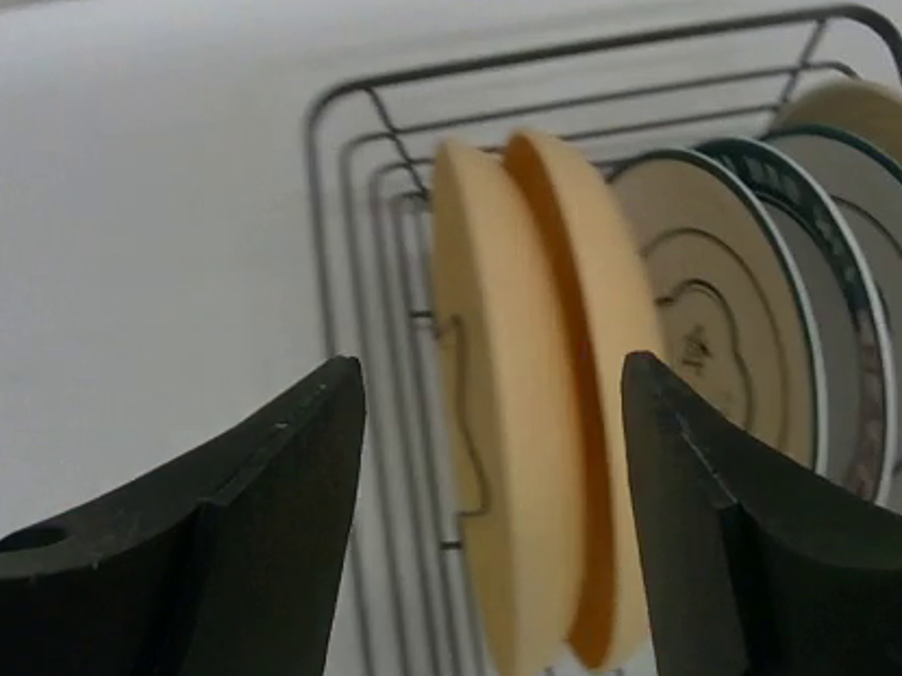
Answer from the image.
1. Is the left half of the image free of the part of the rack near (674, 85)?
yes
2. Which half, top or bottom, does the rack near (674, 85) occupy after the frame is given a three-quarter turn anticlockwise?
bottom
